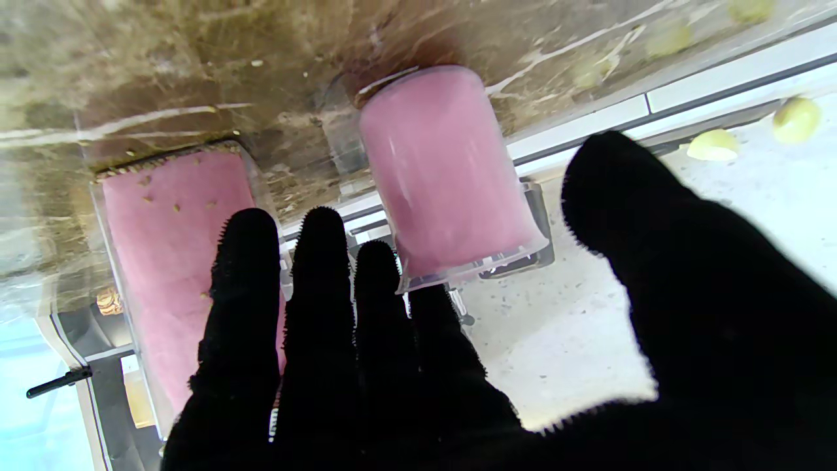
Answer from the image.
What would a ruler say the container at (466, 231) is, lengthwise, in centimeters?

It's about 7.6 cm long.

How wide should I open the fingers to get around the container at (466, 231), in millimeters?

51 mm or so.

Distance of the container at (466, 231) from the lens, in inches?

It's roughly 5.0 in from the lens.

